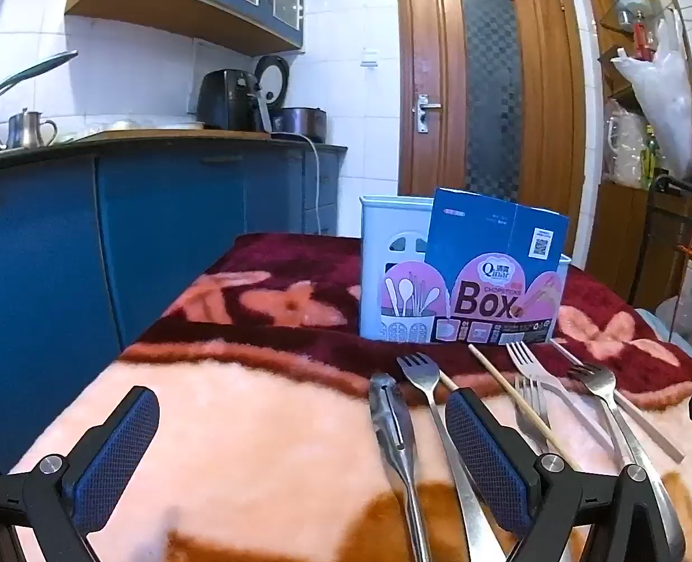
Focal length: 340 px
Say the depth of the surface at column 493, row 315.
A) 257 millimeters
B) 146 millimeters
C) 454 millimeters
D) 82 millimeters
A)
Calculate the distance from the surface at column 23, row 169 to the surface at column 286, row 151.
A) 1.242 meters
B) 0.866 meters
B)
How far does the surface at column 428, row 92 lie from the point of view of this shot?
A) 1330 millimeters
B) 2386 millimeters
A)
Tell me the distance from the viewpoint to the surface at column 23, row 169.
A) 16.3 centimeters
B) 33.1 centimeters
B)
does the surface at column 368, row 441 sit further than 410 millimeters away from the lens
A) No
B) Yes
A)
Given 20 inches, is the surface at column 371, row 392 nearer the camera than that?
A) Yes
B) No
A)
